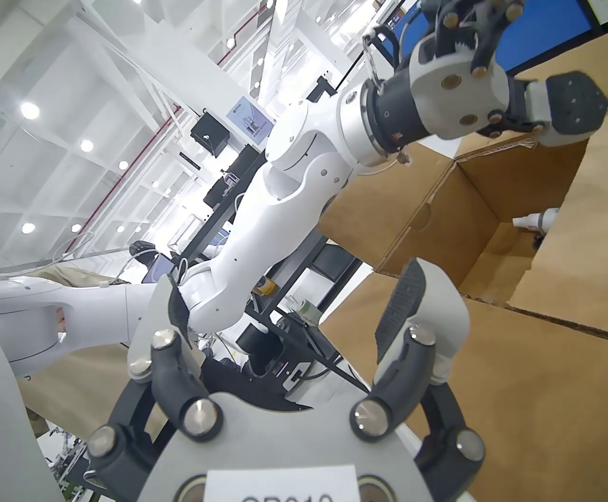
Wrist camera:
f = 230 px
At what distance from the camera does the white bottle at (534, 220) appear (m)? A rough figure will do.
The camera is 0.31 m from the white bottle at (534, 220).
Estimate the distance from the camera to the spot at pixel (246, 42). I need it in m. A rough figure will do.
4.28 m, roughly.
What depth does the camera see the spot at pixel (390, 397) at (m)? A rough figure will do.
The depth is 0.06 m.
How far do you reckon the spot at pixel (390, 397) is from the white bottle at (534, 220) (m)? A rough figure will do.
approx 0.41 m
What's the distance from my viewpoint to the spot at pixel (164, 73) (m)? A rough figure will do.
Close to 3.16 m.
